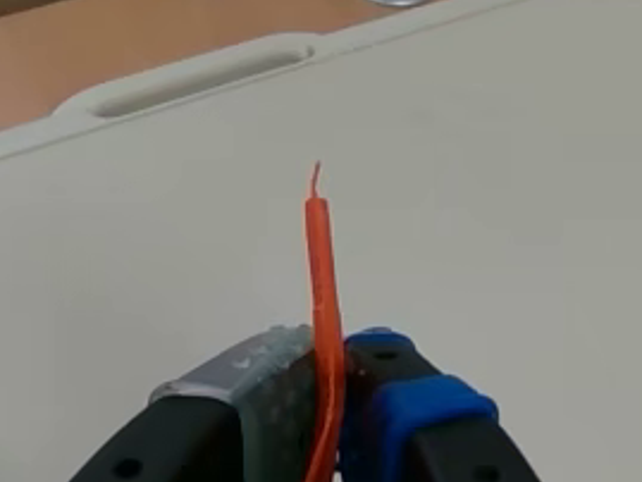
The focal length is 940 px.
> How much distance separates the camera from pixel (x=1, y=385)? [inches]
about 12.5 in
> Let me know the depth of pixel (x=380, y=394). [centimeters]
about 10.7 cm
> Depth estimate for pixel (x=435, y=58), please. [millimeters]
about 429 mm
